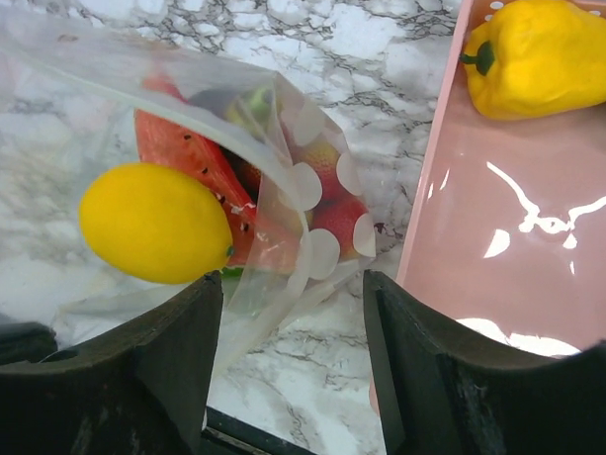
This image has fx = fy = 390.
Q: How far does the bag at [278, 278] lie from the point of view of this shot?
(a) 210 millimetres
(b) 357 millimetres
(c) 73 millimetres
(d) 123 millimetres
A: a
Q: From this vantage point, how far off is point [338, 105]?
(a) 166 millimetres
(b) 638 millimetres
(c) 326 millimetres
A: c
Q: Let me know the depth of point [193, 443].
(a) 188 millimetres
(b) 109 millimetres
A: b
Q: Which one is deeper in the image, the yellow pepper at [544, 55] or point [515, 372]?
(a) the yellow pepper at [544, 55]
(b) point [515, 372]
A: a
